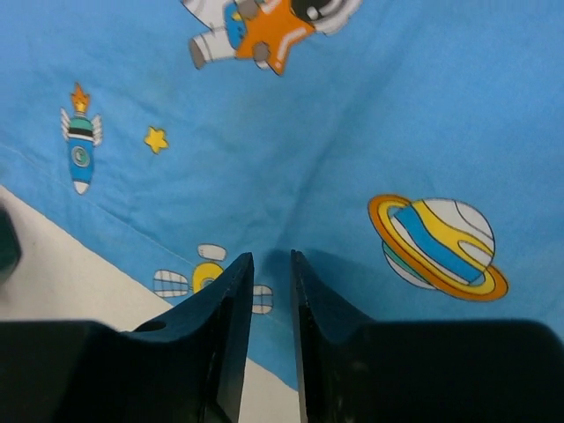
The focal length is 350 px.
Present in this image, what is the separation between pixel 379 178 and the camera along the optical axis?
0.452 ft

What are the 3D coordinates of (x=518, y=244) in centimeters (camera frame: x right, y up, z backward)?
(8.5, -1.1, -12.5)

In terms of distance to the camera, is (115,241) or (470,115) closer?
(470,115)

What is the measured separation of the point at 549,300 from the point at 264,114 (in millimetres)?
131

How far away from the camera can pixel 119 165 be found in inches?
7.18

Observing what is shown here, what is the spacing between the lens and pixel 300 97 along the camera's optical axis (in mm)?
142

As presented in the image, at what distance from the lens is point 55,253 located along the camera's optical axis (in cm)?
21.5

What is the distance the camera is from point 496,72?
0.383 ft

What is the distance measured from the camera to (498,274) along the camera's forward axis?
0.425 feet

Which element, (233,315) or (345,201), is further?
(345,201)

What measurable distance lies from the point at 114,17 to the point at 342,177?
0.133 metres

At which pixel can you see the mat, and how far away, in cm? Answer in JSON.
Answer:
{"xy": [397, 106], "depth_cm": 13.0}

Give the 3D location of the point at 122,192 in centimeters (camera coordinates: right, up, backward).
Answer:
(-8.6, 1.2, -18.5)

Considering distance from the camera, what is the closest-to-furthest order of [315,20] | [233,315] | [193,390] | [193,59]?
1. [193,390]
2. [233,315]
3. [315,20]
4. [193,59]

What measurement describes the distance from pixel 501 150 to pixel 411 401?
0.390ft

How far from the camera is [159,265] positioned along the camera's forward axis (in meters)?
0.187

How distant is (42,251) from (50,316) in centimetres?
4.7

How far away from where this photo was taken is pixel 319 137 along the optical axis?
143mm
